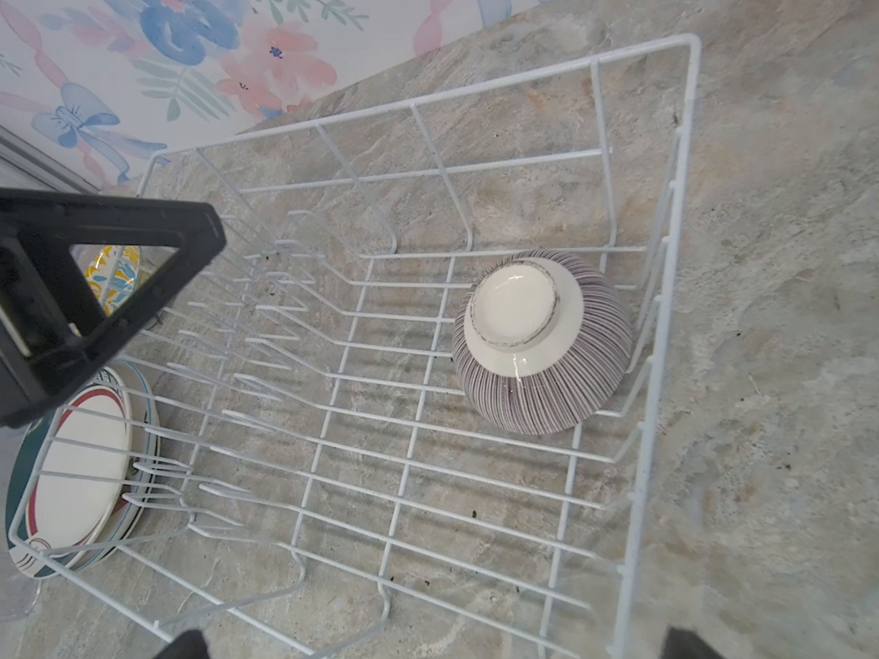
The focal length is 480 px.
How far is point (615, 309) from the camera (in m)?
0.27
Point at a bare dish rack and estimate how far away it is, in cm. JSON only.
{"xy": [389, 545], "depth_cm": 32.7}
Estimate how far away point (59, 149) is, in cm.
68.2
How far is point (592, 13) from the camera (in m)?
0.40
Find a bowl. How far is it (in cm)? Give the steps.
Position in the image: (540, 324)
Opposite edges: (504, 259), (576, 423)
Size in the image = √((576 − 504)² + (423 − 259)²) = 179 px
True size ≈ 9.7 cm
Distance from the camera = focal length × true size / size in the image = 480 × 9.7 / 179 = 26.0 cm
